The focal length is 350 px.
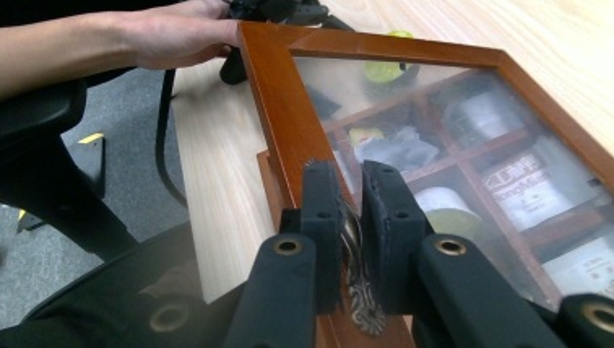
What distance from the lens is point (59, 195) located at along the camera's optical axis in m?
0.399

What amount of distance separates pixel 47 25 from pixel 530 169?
0.396 m

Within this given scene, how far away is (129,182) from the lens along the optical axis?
1339mm

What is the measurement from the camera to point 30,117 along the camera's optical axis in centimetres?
31.8

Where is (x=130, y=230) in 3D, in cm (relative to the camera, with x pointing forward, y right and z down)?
(122.1, -60.1, 19.1)

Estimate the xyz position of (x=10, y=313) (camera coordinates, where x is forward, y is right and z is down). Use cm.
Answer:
(115.5, -94.6, 44.4)

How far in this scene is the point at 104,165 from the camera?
1.423 meters

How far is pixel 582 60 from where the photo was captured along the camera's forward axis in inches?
11.80

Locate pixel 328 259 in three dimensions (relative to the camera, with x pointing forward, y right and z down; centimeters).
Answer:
(8.1, 0.5, 2.0)

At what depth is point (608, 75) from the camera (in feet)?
0.938

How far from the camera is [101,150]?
1.457m

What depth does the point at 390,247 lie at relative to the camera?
0.258ft

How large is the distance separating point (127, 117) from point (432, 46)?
1.550 m

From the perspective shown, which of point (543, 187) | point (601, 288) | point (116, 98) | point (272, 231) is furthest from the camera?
point (116, 98)

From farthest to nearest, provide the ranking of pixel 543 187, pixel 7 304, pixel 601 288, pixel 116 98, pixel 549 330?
pixel 116 98
pixel 7 304
pixel 543 187
pixel 601 288
pixel 549 330

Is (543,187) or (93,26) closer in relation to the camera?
(543,187)

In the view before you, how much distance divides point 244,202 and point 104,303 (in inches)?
7.53

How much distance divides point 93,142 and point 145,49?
4.657 ft

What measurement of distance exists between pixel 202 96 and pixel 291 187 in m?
0.300

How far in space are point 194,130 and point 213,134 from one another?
1.04 inches

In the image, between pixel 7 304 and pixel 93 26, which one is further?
pixel 7 304

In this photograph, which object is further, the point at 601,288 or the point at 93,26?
the point at 93,26

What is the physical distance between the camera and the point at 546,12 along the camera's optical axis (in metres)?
0.339
